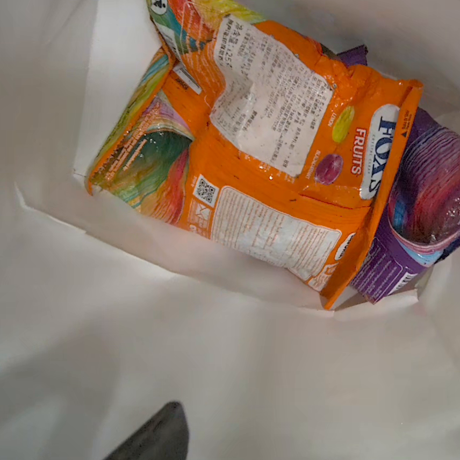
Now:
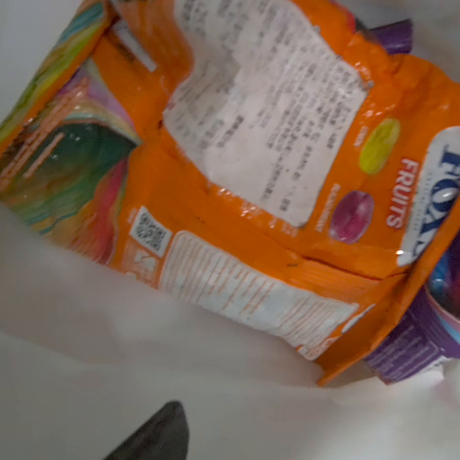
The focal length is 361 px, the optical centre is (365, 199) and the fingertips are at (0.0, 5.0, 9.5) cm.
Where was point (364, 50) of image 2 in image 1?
[328, 65]
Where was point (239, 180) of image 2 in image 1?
[257, 150]
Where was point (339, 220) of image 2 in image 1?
[321, 172]
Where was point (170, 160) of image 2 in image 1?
[215, 143]
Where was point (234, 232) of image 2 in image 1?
[257, 182]
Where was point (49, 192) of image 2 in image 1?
[138, 179]
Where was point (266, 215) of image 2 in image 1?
[275, 169]
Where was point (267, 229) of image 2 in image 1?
[276, 178]
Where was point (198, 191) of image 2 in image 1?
[233, 158]
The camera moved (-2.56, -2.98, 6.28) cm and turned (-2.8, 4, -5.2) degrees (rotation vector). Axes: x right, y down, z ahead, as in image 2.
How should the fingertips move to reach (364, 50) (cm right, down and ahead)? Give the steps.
Match in image 1: (328, 65)
Lens distortion: small
Without the rotation = (328, 65) rotated by (2.8, -4, 5.2) degrees = (315, 39)
Disparity in x = 315 − 364 = -49 px
Pixels from centre = 315 − 365 = -50 px
Depth = (focal length × move right − pixels from centre × move ahead) / disparity = (361 × (-2.56) − (-50) × 6.28) / (-49) = (-924.16 − (-314)) / (-49) = -610.16 / (-49) = 12.5 cm
Right of the camera ≈ 0.0 cm
Down from the camera ≈ -4.8 cm
From the fingertips = (right, down, depth) − fingertips = (0.0, -4.8, 12.5) − (0.0, 5.0, 9.5) = (0.0, -9.8, 3.0) cm
Is that point where the fingertips would close? no
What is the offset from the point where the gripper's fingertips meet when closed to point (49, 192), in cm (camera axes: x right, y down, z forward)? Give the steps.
Match in image 1: (138, 179)
Lens distortion: small
Without the rotation = (138, 179) rotated by (2.8, -4, 5.2) degrees = (104, 137)
Disparity in x = 104 − 49 = 55 px
Pixels from centre = 104 − 365 = -261 px
Depth = (focal length × move right − pixels from centre × move ahead) / disparity = (361 × (-2.56) − (-261) × 6.28) / 55 = (-924.16 − (-1639.08)) / 55 = 714.92 / 55 = 13.0 cm
Right of the camera = (x − centre x) × depth / focal length = (49 − 365) × 13.0 / 361 = -11.4 cm
Down from the camera = (y − centre y) × depth / focal length = (192 − 199) × 13.0 / 361 = -0.3 cm
From the fingertips = (right, down, depth) − fingertips = (-11.4, -0.3, 13.0) − (0.0, 5.0, 9.5) = (-11.4, -5.3, 3.5) cm
Is that point where the fingertips would close? no
